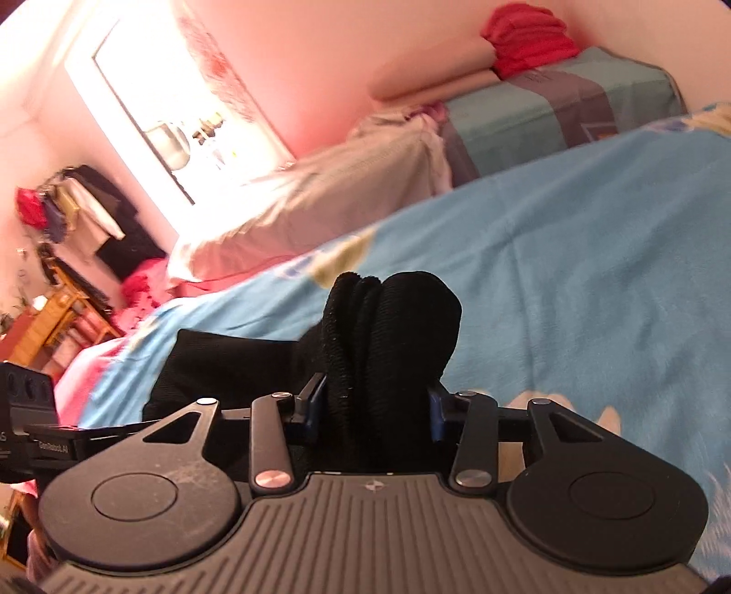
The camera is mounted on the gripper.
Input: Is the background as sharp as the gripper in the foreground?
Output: No, it's blurrier.
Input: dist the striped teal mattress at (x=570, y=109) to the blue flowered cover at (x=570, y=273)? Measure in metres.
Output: 0.635
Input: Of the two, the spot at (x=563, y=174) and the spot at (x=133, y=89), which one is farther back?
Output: spot at (x=133, y=89)
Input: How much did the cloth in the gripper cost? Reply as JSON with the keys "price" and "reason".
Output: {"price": null, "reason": "The photo doesn't show what the cloth cost, so I can't tell."}
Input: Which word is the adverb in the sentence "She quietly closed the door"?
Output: The adverb is "quietly".
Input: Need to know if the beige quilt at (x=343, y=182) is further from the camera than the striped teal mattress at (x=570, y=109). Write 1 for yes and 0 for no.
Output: 1
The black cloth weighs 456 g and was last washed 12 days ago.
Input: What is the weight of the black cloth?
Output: 456 g
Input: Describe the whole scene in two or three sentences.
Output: A dark gripper holds a bunched-up black cloth above a blue sheet with a floral pattern. Behind it, another bed has a beige cover, a teal striped mattress and folded bedding, with a red pile on top. Clothes hang at the left of the pink-tinted room.
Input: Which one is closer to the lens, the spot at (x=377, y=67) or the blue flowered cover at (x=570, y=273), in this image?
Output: blue flowered cover at (x=570, y=273)
